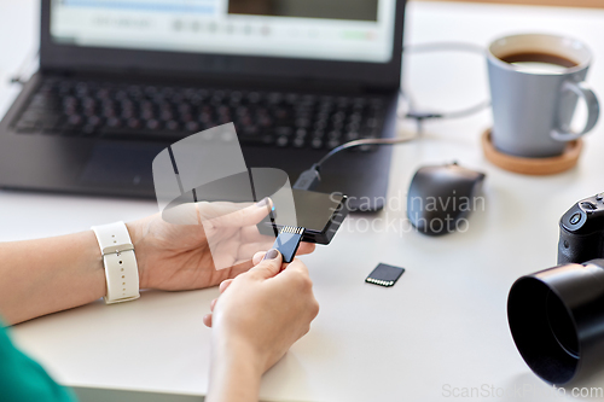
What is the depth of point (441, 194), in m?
0.688
